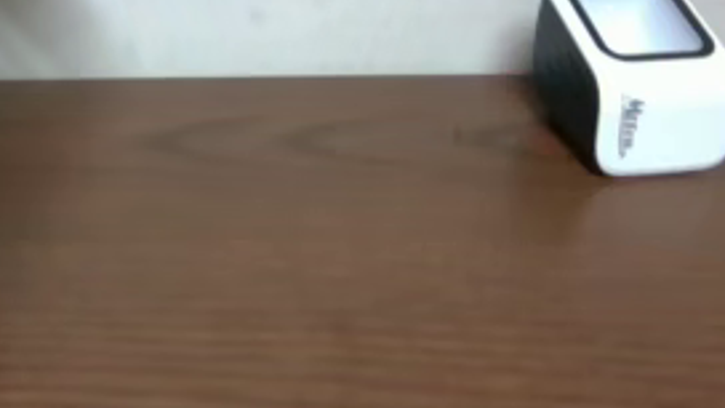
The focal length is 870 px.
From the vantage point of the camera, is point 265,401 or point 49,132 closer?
point 265,401

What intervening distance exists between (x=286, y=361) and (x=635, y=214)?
22.3cm

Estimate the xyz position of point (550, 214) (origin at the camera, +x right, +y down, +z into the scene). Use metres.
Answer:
(0.099, 0.006, 0.480)

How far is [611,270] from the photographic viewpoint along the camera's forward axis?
0.439 m

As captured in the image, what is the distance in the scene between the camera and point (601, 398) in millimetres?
361

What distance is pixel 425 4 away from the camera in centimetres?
60.2

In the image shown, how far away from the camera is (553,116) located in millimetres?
569

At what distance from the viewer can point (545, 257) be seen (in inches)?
17.49

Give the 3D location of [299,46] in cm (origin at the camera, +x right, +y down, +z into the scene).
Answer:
(-4.5, -11.0, 60.4)

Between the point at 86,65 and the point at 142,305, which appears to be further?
the point at 86,65

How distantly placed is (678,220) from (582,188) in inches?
2.07

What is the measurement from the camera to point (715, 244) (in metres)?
0.464

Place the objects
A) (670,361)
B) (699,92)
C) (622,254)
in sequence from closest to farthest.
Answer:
(670,361) → (622,254) → (699,92)

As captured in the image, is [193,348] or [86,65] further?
[86,65]

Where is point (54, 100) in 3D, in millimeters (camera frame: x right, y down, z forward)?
(-210, -71, 569)

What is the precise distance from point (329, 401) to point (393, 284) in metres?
0.084

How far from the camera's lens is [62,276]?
404 millimetres

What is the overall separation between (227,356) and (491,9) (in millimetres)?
349

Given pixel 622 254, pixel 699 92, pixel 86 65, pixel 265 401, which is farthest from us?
pixel 86 65

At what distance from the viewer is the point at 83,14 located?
0.567 meters

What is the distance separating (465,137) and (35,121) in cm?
27.4

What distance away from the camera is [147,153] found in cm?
51.4

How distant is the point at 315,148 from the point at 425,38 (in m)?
0.140
